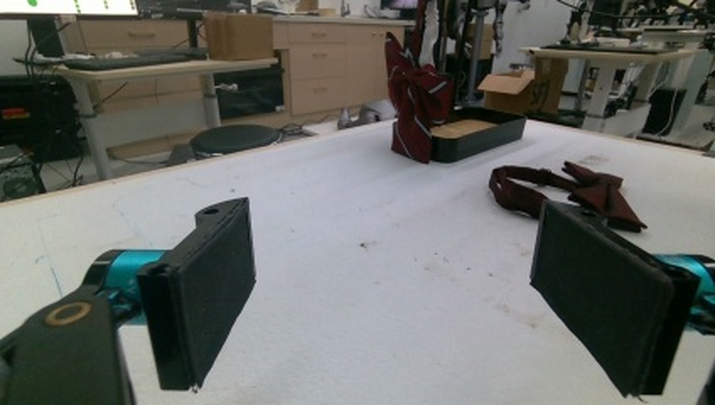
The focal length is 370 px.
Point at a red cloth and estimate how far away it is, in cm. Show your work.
Pixel: (420, 90)
Edges: (392, 99), (451, 95)
Size in the image = sqrt((451 - 392)**2 + (99 - 95)**2) = 59 px
Actual size ~ 6.8 cm
Depth = focal length * actual size / size in the image = 370 * 6.8 / 59 = 42.6 cm
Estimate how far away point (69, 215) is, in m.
0.30
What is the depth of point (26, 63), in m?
1.28
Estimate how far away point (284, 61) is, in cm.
275.5
